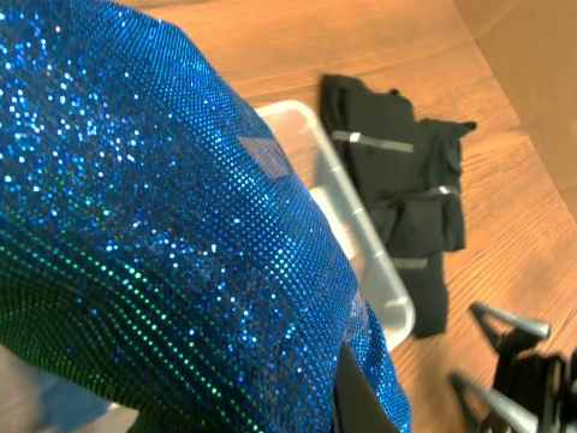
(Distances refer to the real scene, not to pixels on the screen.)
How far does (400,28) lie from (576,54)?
13.25 inches

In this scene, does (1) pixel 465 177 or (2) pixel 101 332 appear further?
(1) pixel 465 177

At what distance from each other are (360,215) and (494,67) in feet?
2.184

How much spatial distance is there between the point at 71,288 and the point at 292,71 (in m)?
0.585

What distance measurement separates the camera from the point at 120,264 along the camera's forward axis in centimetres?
7.9

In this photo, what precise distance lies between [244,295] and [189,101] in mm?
58

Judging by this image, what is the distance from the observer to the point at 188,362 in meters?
0.074

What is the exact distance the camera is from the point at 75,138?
8.8 cm

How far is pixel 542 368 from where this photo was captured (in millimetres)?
386

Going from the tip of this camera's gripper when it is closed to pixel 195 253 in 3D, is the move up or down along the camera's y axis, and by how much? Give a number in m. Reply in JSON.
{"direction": "up", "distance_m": 0.026}

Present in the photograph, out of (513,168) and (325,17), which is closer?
(325,17)

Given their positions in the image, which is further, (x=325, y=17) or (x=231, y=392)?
(x=325, y=17)

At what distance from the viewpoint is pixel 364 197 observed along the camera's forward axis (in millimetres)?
543

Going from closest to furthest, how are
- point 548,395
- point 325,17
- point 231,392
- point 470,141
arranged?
point 231,392, point 548,395, point 325,17, point 470,141

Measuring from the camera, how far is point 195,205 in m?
0.091

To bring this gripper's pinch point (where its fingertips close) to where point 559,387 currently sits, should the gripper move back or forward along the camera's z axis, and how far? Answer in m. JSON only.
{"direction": "forward", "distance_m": 0.267}

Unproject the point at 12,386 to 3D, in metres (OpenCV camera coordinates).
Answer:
(-0.252, 0.155, 0.360)

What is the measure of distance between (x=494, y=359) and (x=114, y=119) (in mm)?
694

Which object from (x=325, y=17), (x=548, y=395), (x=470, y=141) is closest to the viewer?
(x=548, y=395)

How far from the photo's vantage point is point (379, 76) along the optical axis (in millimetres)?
690

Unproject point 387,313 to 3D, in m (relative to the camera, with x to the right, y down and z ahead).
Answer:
(0.108, 0.106, 0.423)

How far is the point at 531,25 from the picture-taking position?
76.7cm

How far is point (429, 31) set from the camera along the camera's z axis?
79.4cm

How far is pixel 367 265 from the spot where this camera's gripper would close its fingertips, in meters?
0.341

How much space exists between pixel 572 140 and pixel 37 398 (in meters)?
0.967

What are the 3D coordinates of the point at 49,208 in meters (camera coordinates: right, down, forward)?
(-0.048, -0.002, 0.079)

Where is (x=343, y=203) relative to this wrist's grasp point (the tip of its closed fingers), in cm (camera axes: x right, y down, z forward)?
(5.7, -4.8, 32.6)
